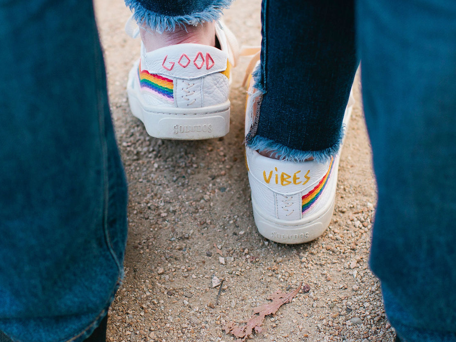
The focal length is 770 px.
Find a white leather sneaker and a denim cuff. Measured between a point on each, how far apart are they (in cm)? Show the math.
White leather sneaker: pixel (290, 189), depth ≈ 70.5 cm
Denim cuff: pixel (171, 20), depth ≈ 73.5 cm
Offset in the image plane ≈ 19.5 cm
Depth offset = 73.5 − 70.5 = 3.0 cm
Total distance = √(offset in the image plane² + depth offset²) = √(19.5² + 3.0²) = 19.7 cm
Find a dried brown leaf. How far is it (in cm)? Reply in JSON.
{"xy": [259, 316], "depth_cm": 69.1}
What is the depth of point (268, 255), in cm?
74.0
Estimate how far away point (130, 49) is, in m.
0.966
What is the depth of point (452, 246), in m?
0.479
